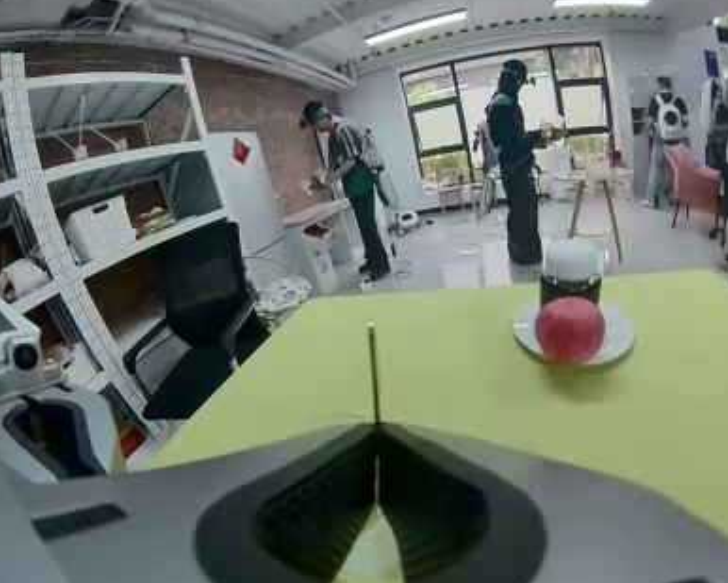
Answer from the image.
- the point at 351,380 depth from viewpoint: 0.36 meters.
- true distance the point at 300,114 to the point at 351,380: 4.04 meters.
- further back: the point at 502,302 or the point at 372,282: The point at 372,282.
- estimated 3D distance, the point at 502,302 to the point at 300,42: 3.70 meters.
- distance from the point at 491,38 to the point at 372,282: 4.08 meters.
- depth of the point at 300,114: 3.41 meters.
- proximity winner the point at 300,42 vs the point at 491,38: The point at 300,42.
